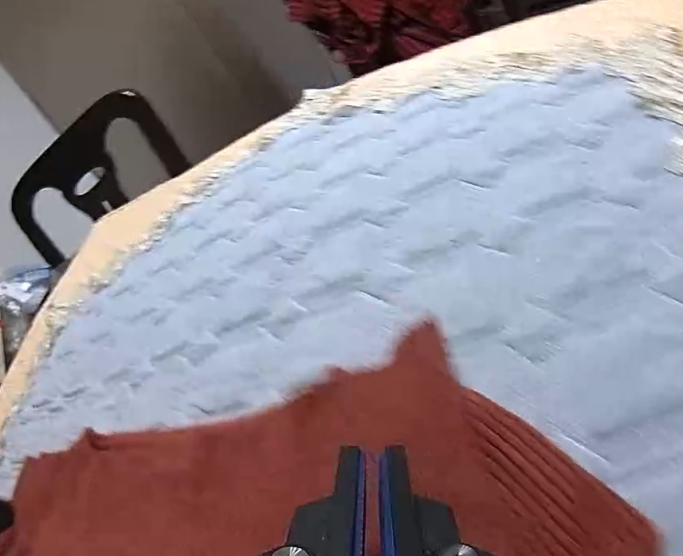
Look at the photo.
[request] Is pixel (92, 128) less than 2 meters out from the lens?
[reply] yes
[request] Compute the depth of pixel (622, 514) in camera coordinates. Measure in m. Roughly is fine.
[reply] 0.10 meters
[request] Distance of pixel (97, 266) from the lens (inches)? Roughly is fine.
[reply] 21 inches
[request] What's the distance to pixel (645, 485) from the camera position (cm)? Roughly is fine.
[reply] 10 centimeters
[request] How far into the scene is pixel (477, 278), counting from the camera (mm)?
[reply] 195 millimeters
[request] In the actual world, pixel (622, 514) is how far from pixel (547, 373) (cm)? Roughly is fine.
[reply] 6 centimeters
